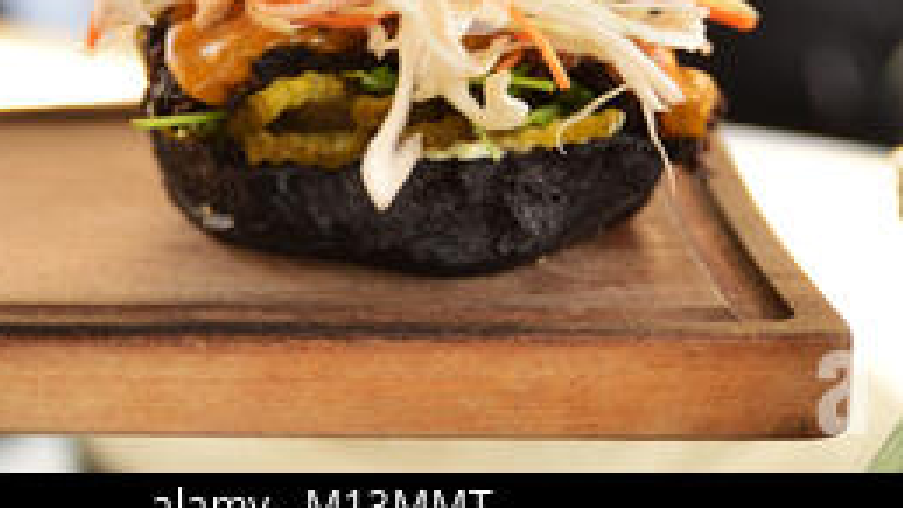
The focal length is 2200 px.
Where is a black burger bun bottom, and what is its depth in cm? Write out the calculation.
Pixel: (418, 215)
Endpoints: (159, 166), (635, 208)
Size in the image = √((635 - 159)² + (208 - 166)²) = 478 px
Actual size ≈ 9.1 cm
Depth = focal length × actual size / size in the image = 2200 × 9.1 / 478 = 41.9 cm
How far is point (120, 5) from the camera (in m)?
0.449
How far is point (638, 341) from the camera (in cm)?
39.8
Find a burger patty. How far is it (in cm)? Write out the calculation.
Pixel: (348, 113)
Endpoints: (145, 99), (698, 141)
Size in the image = √((698 - 145)² + (141 - 99)²) = 555 px
Actual size ≈ 10.5 cm
Depth = focal length × actual size / size in the image = 2200 × 10.5 / 555 = 41.6 cm
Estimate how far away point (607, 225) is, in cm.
44.3
